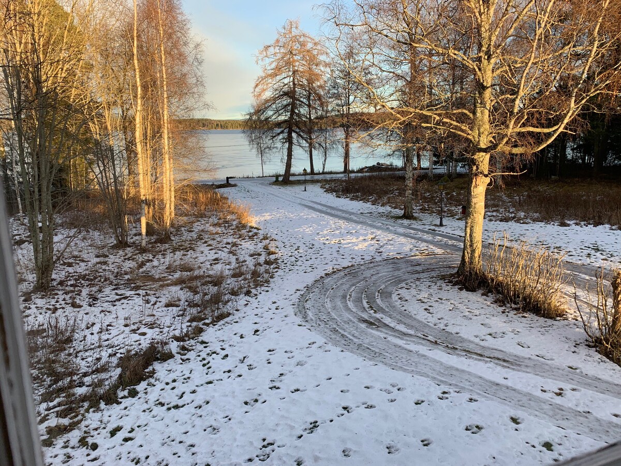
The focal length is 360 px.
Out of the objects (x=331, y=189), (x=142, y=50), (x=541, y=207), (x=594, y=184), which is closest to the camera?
(x=142, y=50)

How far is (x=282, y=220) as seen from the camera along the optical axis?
52.5ft

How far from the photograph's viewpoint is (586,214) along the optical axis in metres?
13.1

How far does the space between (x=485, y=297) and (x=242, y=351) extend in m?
4.63

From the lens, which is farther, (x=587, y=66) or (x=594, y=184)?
(x=594, y=184)

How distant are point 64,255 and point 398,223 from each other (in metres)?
11.2

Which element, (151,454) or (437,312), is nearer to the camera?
(151,454)

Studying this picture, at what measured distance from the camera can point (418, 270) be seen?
8727 mm

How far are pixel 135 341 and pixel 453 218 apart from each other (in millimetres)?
12927

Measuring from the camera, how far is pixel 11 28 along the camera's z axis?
6426 millimetres

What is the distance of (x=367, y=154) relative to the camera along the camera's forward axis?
32.2ft

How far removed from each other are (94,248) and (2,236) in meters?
12.9

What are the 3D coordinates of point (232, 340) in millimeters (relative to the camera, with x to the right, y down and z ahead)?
(-1299, 1779, 6027)

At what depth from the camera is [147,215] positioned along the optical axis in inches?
508

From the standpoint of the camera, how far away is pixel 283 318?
6641mm

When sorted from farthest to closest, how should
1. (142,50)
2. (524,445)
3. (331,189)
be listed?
(331,189)
(142,50)
(524,445)

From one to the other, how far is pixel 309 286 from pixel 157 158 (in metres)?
7.64

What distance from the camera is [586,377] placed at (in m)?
4.32

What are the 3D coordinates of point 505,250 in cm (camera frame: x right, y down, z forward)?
(521, 46, 973)

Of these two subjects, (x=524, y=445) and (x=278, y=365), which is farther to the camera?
(x=278, y=365)

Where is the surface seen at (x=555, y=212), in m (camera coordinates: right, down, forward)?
(9.52, -0.82, 14.17)

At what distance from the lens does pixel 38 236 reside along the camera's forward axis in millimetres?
7879

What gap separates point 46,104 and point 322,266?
6.70 metres
